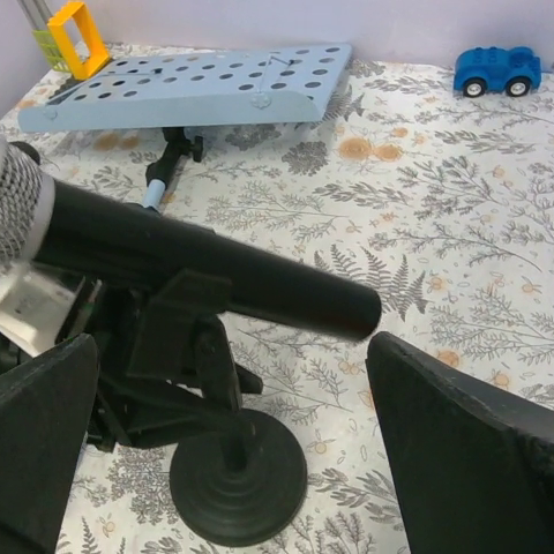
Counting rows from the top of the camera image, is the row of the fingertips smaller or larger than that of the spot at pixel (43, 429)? The row number is smaller for the fingertips.
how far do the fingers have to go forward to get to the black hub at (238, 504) Around 3.2 centimetres to go.
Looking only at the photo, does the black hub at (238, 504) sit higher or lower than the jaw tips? In the photo, the black hub at (238, 504) appears lower than the jaw tips.
